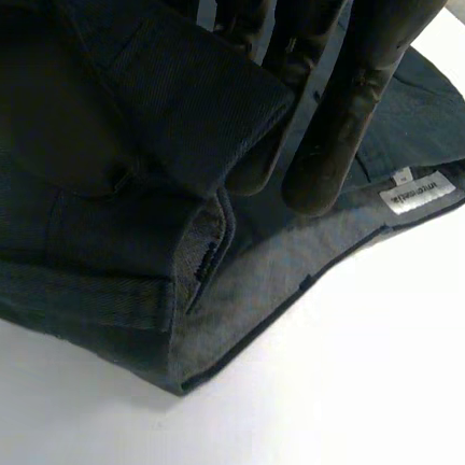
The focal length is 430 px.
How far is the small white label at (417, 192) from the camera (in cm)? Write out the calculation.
Real size ≈ 1.7 cm
Endpoints: (413, 181), (423, 205)
Apparent size = √((423 - 413)² + (205 - 181)²) = 26 px
Distance from the camera = focal length × real size / apparent size = 430 × 1.7 / 26 = 28.1 cm
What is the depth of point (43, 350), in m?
0.14
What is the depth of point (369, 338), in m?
0.20
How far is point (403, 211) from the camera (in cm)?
25.8
